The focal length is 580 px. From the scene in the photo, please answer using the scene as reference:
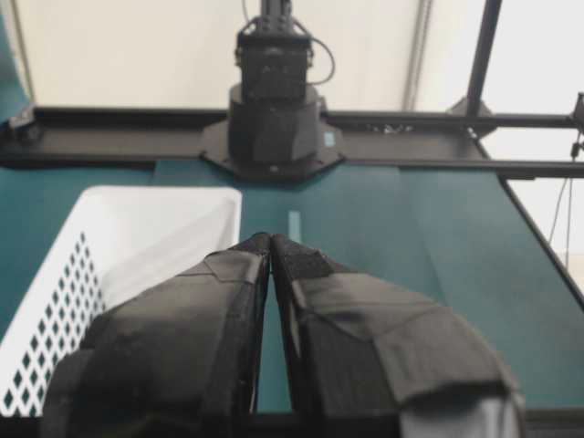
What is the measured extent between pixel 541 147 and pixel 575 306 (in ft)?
3.13

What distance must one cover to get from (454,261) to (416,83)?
34.75 inches

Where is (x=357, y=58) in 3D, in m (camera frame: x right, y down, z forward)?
(0.185, -0.382, 1.416)

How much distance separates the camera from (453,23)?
135.4cm

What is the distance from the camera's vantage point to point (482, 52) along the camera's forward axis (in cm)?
88.2

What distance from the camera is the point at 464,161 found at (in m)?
0.81

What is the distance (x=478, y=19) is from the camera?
4.421 ft

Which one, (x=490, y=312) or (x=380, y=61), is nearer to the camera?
(x=490, y=312)

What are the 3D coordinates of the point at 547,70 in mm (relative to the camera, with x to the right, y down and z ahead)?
(647, -351, 1403)

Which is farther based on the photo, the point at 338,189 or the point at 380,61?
the point at 380,61

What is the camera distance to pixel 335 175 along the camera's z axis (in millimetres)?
783

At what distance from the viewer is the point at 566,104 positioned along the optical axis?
1.45 m

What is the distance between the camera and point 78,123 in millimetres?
920

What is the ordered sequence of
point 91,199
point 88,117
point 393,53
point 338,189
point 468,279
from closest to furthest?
1. point 91,199
2. point 468,279
3. point 338,189
4. point 88,117
5. point 393,53

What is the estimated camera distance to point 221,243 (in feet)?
1.74

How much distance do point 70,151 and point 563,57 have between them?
116.1cm

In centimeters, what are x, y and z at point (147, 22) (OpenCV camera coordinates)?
(-31.9, -45.9, 137.9)

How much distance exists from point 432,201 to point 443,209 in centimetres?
2.0

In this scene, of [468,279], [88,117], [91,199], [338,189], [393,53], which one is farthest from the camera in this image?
[393,53]

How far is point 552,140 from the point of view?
1413 mm

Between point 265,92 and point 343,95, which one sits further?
point 343,95

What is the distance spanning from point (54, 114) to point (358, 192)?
0.51 meters

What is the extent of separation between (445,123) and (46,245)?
24.23 inches
